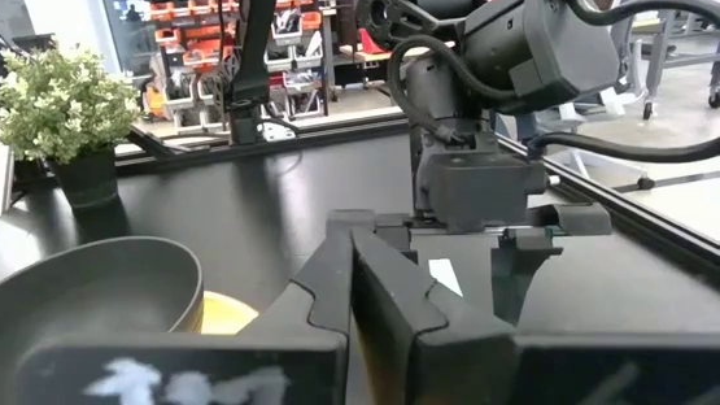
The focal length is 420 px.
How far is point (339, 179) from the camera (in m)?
0.568
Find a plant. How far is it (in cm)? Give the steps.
Pixel: (66, 105)
Edges: (59, 48), (62, 162)
Size in pixels = √((62 - 59)² + (162 - 48)²) = 114 px
Physical size ≈ 13.6 cm
Depth = focal length × physical size / size in pixels = 420 × 13.6 / 114 = 50.1 cm
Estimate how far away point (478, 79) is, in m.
0.256
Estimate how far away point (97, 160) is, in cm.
53.6
